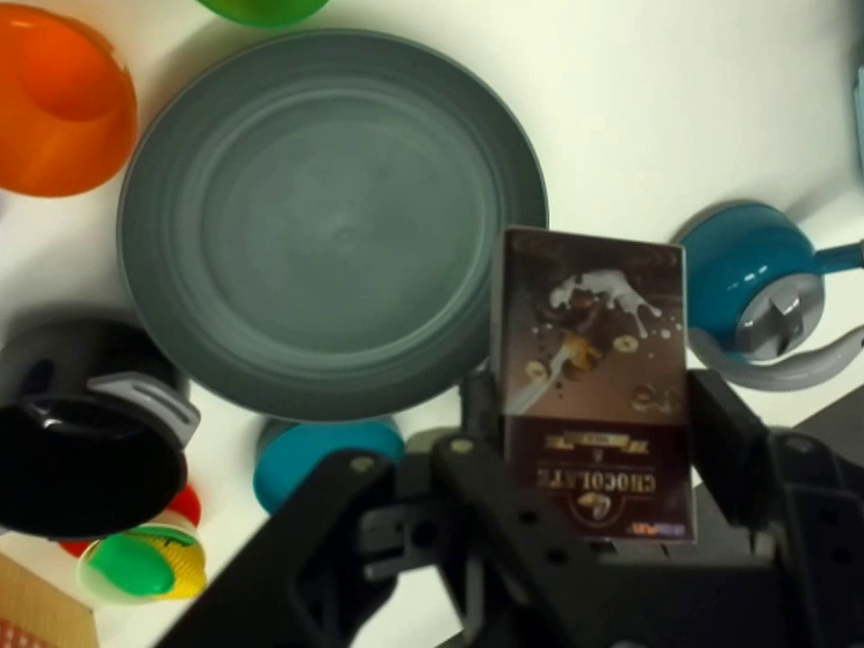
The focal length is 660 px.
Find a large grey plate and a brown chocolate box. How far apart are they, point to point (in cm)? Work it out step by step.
Large grey plate: at (344, 224), depth ≈ 42.2 cm
Brown chocolate box: at (596, 333), depth ≈ 15.2 cm
Gap across the image ≈ 12.5 cm
Depth gap = 42.2 − 15.2 = 27.0 cm
Straight-line distance = √(gap across the image² + depth gap²) = √(12.5² + 27.0²) = 29.8 cm
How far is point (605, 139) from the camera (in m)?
0.444
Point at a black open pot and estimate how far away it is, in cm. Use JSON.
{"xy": [60, 451], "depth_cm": 42.4}
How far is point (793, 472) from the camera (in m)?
0.115
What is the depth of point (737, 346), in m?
0.474
